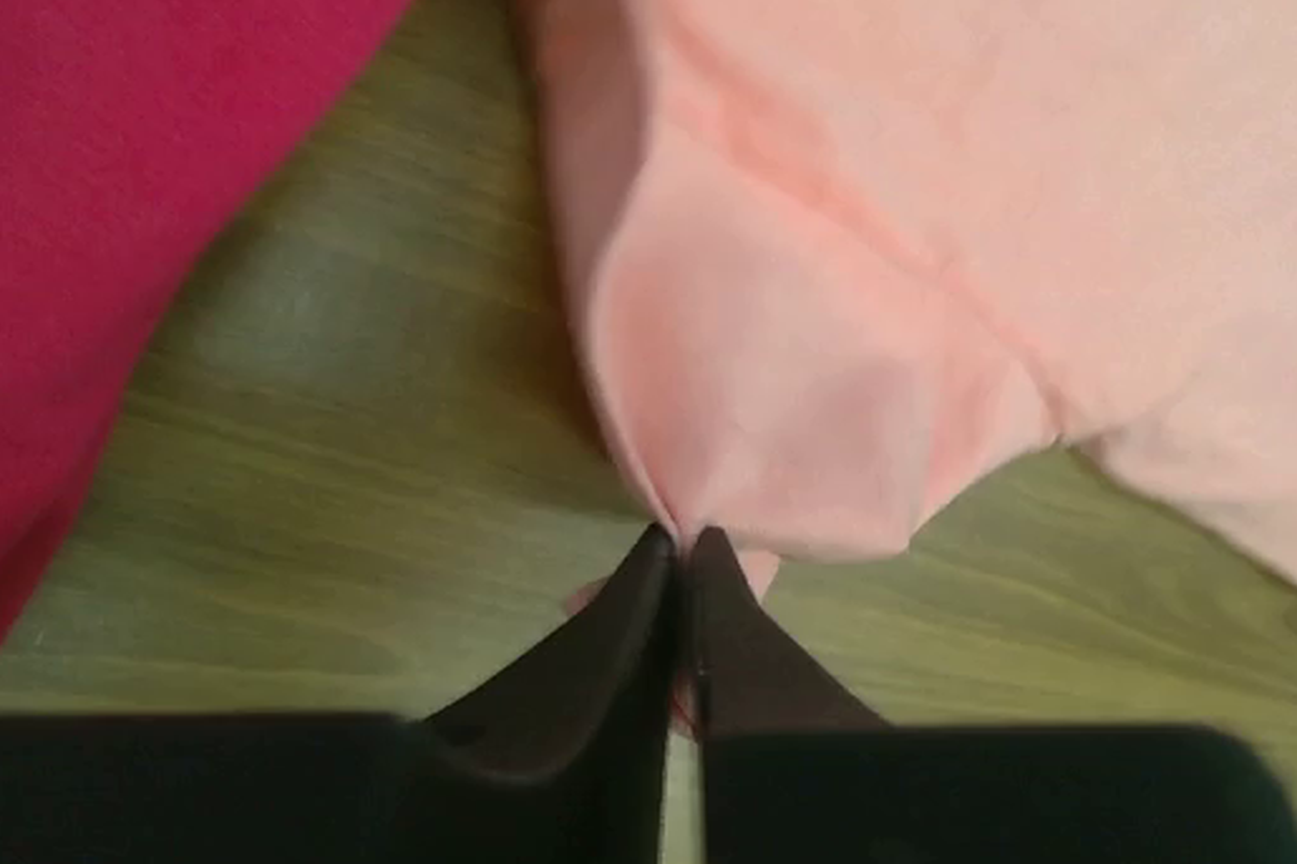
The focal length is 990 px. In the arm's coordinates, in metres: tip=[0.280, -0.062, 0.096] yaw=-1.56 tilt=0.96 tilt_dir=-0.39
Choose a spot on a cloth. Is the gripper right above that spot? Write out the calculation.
Cloth: at (983, 137)
Where the gripper would land: (519, 503)
Error right in the picture ~ 0.115 m
Error up in the picture ~ 0.090 m
Picture right, in the arm's axes = (cos(yaw), sin(yaw)) = (cos(-1.56), sin(-1.56)) = (0.011, -1.000)
Picture up, in the arm's axes = (-sin(yaw), cos(yaw)) = (1.000, 0.011)
Move = error right * picture right + error up * picture up = 0.115 * (0.011, -1.000) + 0.090 * (1.000, 0.011) = (0.091, -0.114) m
New position = tip + move = (0.280, -0.062) + (0.091, -0.114) = (0.371, -0.176) m
Length of the move = sqrt(0.091**2 + (-0.114)**2) = 0.146 m
Lined up (within 0.02 m)? 0.146 >= 0.02, so no
